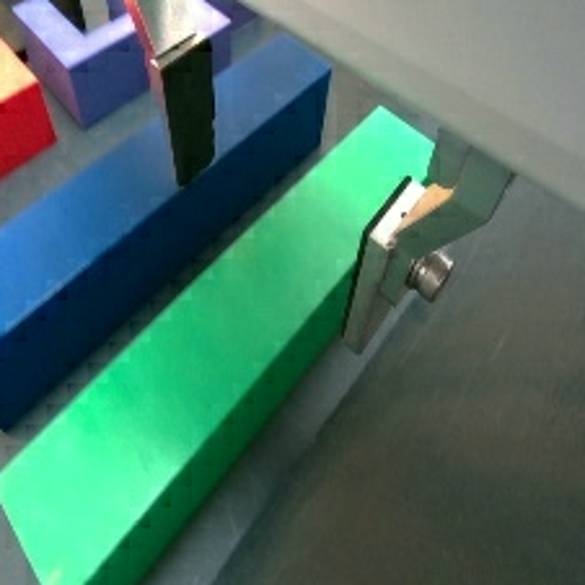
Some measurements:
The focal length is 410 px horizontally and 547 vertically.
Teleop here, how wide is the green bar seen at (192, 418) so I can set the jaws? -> 5.2 centimetres
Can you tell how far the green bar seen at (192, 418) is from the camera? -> 12.6 centimetres
